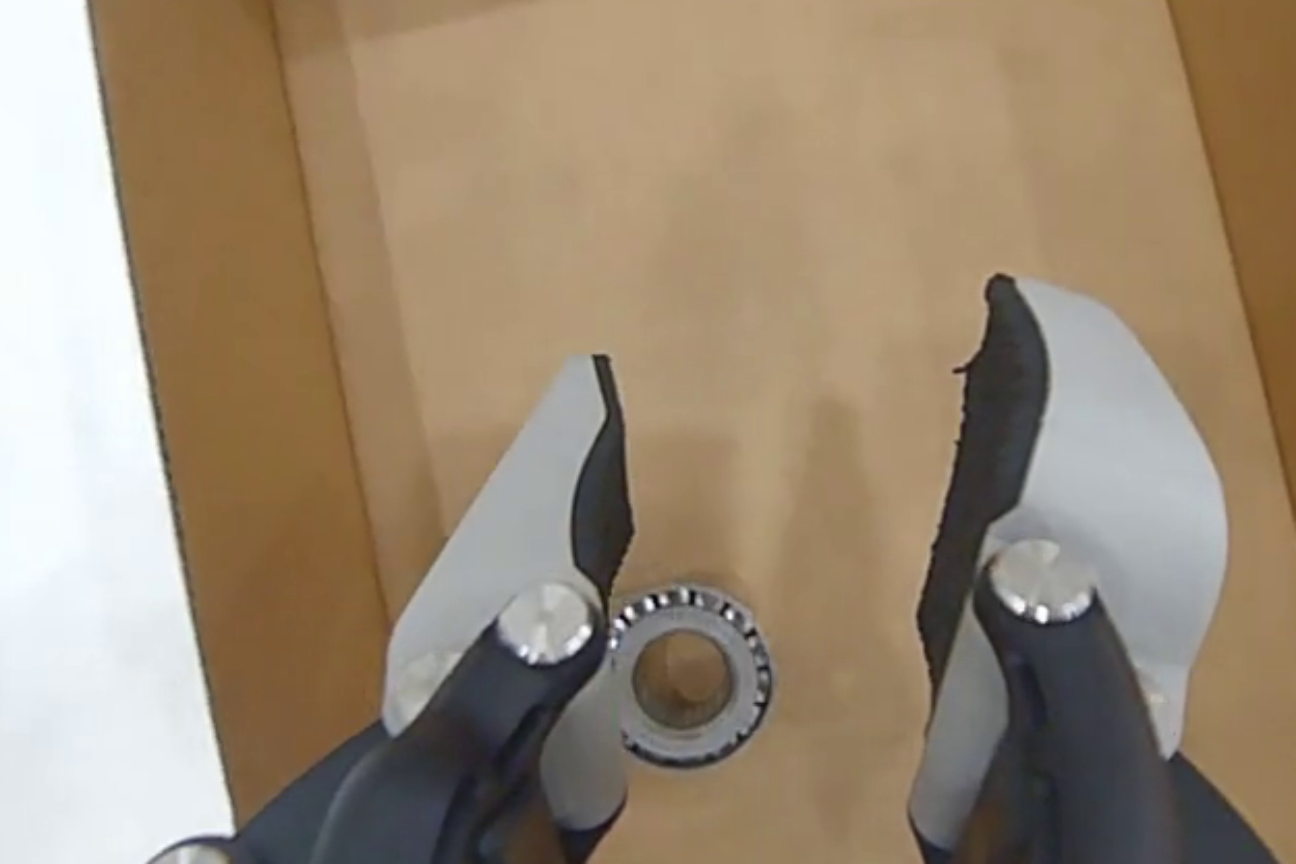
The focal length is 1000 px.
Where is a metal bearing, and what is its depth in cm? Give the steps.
Pixel: (679, 742)
Opposite edges: (681, 582), (704, 763)
Apparent span = sqrt((704 - 681)**2 + (763 - 582)**2) = 182 px
Real span ~ 3.6 cm
Distance from the camera = focal length * real span / apparent span = 1000 * 3.6 / 182 = 19.8 cm
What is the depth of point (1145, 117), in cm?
21.9
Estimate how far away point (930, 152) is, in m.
0.219
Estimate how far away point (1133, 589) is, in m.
0.087
